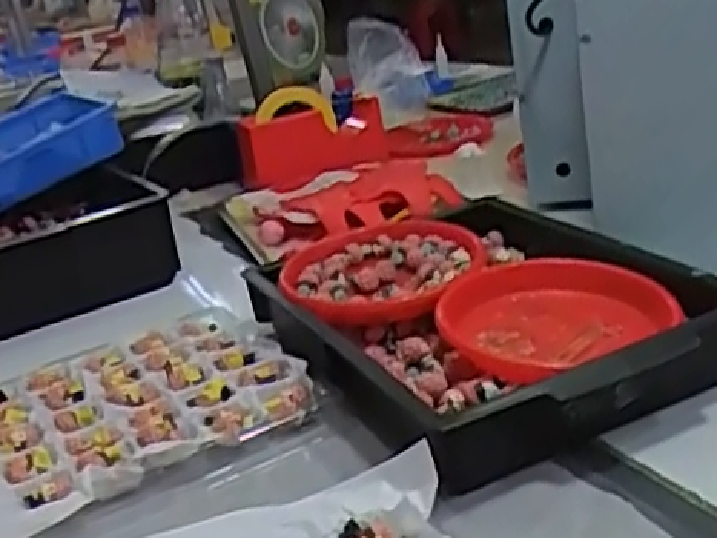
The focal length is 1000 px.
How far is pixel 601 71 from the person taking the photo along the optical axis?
89.8cm

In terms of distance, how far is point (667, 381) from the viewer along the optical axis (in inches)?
27.31

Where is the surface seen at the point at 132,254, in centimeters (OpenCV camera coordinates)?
(-25.2, -1.6, 112.4)

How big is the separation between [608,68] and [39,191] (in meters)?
0.801

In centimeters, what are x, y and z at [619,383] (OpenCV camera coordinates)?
(17.7, 7.7, 67.2)

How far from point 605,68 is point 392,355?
1.095 ft

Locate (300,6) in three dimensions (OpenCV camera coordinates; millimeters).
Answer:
(-148, -666, 2544)

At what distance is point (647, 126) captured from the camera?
0.957m

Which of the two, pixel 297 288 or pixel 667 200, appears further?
pixel 667 200

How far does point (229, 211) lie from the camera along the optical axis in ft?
4.410

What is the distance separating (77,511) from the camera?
67.3 cm

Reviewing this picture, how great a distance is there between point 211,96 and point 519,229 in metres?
0.748

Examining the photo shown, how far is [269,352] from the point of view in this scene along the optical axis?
2.796 feet

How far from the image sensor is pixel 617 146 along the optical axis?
3.152 feet

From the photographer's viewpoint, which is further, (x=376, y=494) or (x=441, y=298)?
(x=441, y=298)

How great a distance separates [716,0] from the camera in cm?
88.9

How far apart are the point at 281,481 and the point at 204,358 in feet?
0.561

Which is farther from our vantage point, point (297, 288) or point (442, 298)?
point (297, 288)

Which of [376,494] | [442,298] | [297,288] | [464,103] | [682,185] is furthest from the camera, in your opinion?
[464,103]

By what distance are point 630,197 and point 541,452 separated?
1.359 feet

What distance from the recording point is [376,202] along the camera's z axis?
1.176 m

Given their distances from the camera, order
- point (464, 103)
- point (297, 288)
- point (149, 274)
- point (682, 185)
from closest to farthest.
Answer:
1. point (297, 288)
2. point (682, 185)
3. point (149, 274)
4. point (464, 103)

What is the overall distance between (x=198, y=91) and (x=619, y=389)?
42.53 inches
